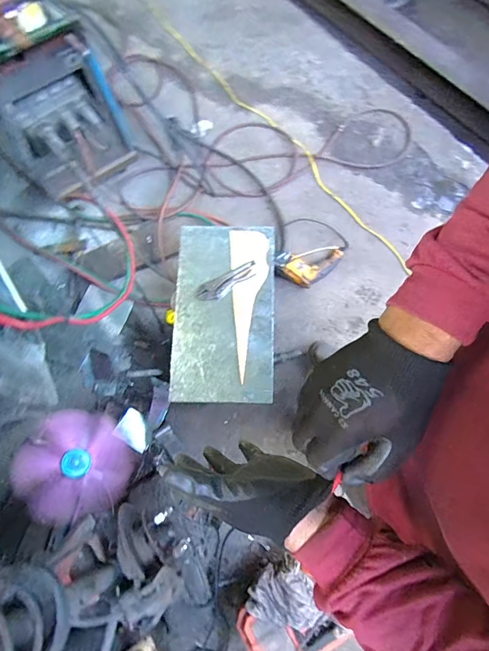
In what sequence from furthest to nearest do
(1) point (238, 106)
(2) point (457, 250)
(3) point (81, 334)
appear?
(1) point (238, 106) → (3) point (81, 334) → (2) point (457, 250)

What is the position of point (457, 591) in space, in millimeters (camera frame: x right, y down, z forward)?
(171, 214, 315)

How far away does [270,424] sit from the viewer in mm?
1427

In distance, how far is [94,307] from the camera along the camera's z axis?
5.156 ft

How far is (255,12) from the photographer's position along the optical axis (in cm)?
188.8

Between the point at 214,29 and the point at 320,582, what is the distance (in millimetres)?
2210

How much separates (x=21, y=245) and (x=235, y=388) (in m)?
1.10

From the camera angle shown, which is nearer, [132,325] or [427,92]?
[132,325]

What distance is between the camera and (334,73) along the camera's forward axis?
1.82 metres

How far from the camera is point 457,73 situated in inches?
70.27

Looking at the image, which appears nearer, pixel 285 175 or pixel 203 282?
pixel 203 282

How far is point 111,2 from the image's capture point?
1855 mm

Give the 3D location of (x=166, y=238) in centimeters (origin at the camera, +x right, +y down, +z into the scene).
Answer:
(-30.3, -34.0, 152.9)

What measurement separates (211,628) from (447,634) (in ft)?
4.06

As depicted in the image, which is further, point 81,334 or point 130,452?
point 81,334

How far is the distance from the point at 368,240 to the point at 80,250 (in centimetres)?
115.1

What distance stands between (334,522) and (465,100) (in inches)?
80.53

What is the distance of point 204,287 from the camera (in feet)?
4.12

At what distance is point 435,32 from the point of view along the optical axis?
1870 millimetres

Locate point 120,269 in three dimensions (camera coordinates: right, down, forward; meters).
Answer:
(-0.499, -0.224, 1.575)

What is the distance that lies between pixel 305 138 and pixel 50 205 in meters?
1.11

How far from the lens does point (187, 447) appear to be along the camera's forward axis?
1350 millimetres

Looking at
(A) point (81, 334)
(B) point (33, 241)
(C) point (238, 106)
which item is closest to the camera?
(A) point (81, 334)
